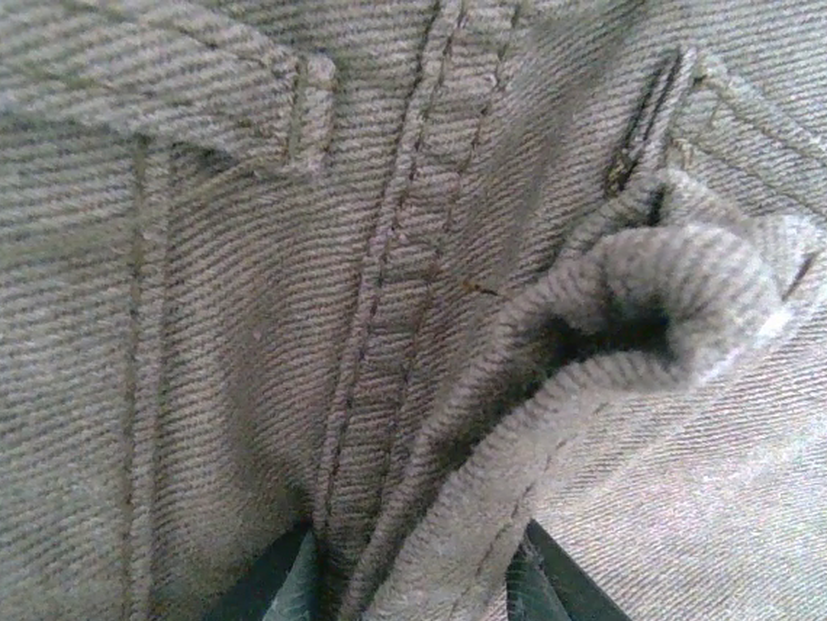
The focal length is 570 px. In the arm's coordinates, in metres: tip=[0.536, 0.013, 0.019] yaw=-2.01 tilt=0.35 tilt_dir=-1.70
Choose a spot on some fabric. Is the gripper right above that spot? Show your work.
Fabric: at (415, 276)
Where the gripper would land: (412, 549)
Error right in the picture ~ 0.003 m
Error up in the picture ~ 0.046 m
Picture right, in the arm's axes = (cos(yaw), sin(yaw)) = (cos(-2.01), sin(-2.01)) = (-0.425, -0.905)
Picture up, in the arm's axes = (-sin(yaw), cos(yaw)) = (0.905, -0.425)
Move = error right * picture right + error up * picture up = 0.003 * (-0.425, -0.905) + 0.046 * (0.905, -0.425) = (0.040, -0.022) m
Goal = tip + move = (0.536, 0.013) + (0.040, -0.022) = (0.576, -0.009) m
Distance to move = sqrt(0.040**2 + (-0.022)**2) = 0.046 m
Lined up (within 0.02 m)? 0.046 >= 0.02, so no
